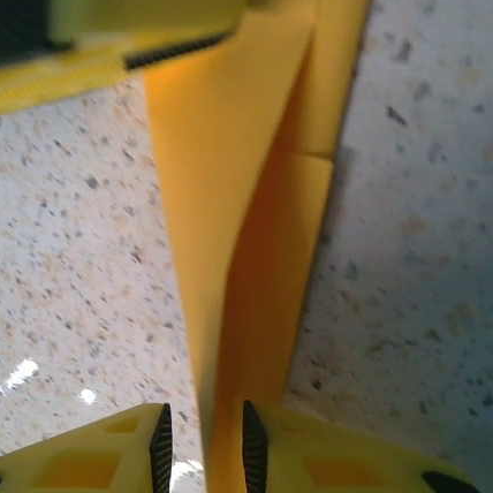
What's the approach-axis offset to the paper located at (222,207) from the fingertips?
0.9in

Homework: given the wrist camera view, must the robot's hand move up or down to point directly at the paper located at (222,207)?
up

